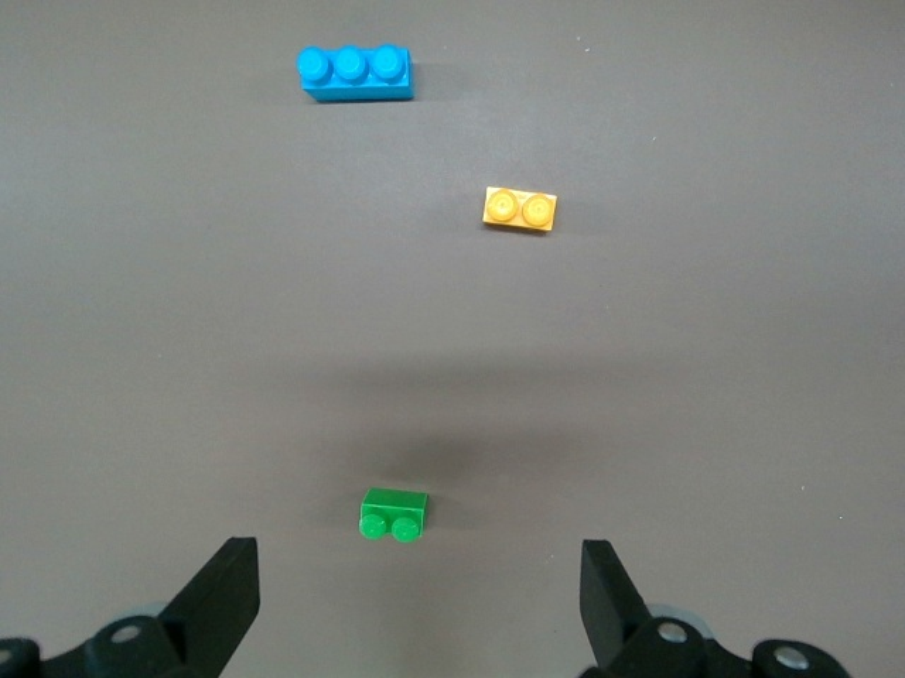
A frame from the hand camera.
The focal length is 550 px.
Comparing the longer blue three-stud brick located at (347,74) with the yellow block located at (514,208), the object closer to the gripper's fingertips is the yellow block.
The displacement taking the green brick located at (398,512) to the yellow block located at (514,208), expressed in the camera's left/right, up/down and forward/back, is 10.8 centimetres to the right, 28.5 centimetres up and 7.3 centimetres back.
